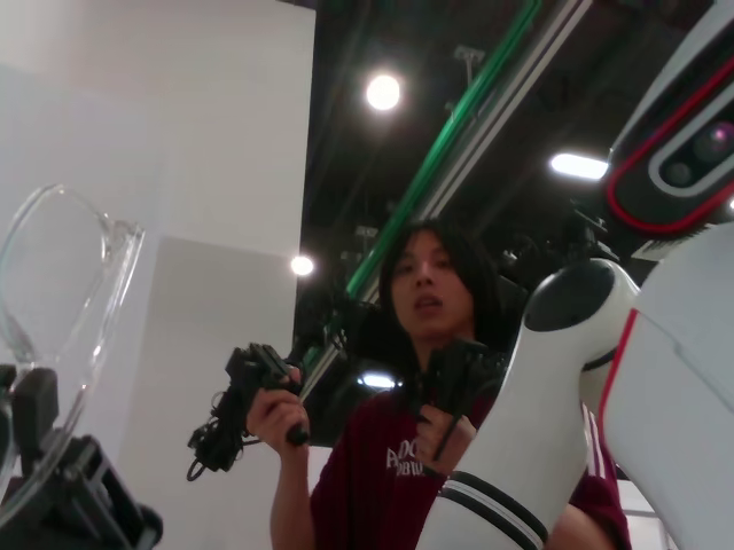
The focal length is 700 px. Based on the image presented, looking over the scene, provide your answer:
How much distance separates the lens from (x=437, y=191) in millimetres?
3829

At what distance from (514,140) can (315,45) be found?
1483 mm

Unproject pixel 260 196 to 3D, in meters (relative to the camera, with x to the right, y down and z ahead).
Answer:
(-0.286, -0.239, 2.017)

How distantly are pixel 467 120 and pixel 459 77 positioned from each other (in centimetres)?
37.8

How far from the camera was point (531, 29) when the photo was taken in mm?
3074

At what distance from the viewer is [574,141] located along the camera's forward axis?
443.8 cm

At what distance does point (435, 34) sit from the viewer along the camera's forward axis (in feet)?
11.548

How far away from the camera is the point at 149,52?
6.925 feet

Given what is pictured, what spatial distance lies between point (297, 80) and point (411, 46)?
4.929 feet

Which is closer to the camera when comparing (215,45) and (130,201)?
(130,201)

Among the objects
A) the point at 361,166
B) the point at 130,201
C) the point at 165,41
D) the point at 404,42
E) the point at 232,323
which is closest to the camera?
the point at 130,201

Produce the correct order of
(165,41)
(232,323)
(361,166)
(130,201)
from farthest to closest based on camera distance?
(361,166), (165,41), (232,323), (130,201)

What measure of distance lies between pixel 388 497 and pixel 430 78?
3.082 metres

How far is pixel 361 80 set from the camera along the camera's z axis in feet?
12.613

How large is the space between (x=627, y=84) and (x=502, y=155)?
0.869m

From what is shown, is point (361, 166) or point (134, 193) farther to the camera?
point (361, 166)

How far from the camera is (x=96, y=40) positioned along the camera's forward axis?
2.061m

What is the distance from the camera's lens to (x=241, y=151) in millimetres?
2065

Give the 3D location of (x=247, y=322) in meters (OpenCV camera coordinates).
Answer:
(-0.294, 0.114, 1.821)

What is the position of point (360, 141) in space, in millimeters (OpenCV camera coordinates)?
(5, -844, 4279)

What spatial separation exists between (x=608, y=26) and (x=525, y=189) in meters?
1.387

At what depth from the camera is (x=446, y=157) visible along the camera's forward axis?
3727mm

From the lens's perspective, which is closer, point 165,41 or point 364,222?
point 165,41
